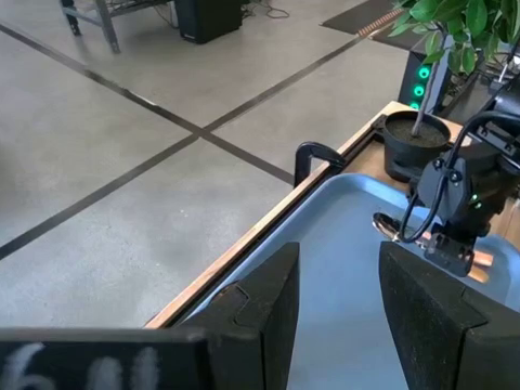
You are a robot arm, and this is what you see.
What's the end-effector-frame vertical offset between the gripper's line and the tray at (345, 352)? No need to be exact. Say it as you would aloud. two hundred seventy-six millimetres down
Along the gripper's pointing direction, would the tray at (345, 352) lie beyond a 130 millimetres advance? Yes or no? yes
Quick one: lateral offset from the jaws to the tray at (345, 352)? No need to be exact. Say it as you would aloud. thirty millimetres right
